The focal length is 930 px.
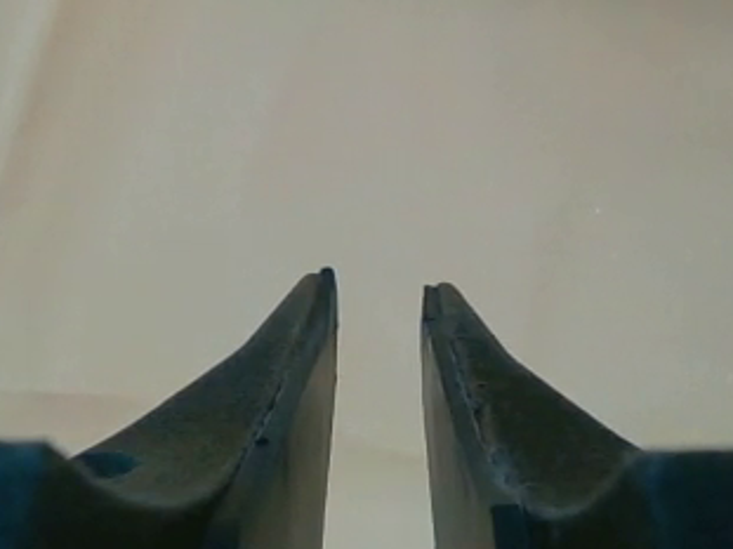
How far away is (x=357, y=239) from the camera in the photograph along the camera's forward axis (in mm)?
243

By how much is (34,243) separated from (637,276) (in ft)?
0.649

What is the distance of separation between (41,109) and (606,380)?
7.23 inches

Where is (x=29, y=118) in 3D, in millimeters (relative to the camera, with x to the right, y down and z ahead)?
(-104, -48, 286)

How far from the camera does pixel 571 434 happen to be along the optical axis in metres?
0.086

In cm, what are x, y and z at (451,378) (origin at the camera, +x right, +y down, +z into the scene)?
(0.9, 1.1, 10.2)

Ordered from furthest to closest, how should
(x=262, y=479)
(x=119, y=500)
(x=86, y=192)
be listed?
(x=86, y=192) > (x=262, y=479) > (x=119, y=500)

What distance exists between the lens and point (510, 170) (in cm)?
21.4

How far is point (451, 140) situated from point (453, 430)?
5.41 inches

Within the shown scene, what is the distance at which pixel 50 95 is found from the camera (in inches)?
10.92

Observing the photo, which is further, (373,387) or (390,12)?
(373,387)

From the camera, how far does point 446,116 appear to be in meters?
0.217

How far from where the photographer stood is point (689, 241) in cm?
20.1

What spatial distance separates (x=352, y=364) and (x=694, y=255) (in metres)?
0.100

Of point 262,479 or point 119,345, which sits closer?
point 262,479

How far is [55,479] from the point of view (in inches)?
1.40

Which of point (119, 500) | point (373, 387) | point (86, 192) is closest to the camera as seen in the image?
point (119, 500)

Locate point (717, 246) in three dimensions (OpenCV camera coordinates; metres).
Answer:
(0.076, -0.006, 0.198)

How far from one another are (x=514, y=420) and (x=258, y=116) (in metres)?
0.168

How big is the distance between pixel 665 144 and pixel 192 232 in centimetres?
13.8

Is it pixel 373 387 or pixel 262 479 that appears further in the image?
pixel 373 387

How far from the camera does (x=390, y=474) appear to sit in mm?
270

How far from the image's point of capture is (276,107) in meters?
0.239
